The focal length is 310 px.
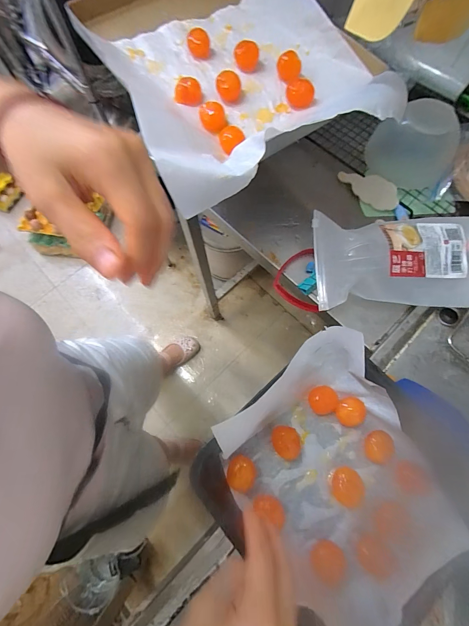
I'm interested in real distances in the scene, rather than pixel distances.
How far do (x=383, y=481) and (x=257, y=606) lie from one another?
20.2cm

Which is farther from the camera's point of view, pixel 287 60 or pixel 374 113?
pixel 287 60

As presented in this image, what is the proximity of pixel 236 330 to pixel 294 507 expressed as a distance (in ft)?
3.32

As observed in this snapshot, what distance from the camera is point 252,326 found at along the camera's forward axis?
1.33 m

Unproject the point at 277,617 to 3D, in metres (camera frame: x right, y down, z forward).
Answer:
(0.026, 0.188, 0.198)

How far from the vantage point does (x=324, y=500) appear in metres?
0.34

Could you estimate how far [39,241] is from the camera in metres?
1.34

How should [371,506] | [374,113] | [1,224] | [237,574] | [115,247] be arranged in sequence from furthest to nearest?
[1,224] → [371,506] → [374,113] → [237,574] → [115,247]

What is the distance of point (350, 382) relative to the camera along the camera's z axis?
361mm

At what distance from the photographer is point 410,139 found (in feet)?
1.40

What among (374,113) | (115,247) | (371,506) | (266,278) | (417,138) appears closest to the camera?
(115,247)

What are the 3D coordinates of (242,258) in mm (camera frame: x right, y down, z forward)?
(28, -204, 1112)

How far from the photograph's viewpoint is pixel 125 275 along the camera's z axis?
0.18 metres

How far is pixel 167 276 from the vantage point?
1.35 metres

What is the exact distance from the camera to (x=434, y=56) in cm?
48.8

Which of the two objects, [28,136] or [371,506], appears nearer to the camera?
[28,136]

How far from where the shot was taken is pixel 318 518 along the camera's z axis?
0.33 meters

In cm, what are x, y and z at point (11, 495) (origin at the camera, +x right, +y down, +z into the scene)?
(-14.5, 11.7, 20.2)

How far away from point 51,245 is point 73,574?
1216 millimetres

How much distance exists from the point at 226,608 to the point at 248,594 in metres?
0.02

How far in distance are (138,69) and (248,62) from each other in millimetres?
142

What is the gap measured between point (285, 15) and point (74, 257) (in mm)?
1292

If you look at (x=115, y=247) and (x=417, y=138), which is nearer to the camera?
(x=115, y=247)
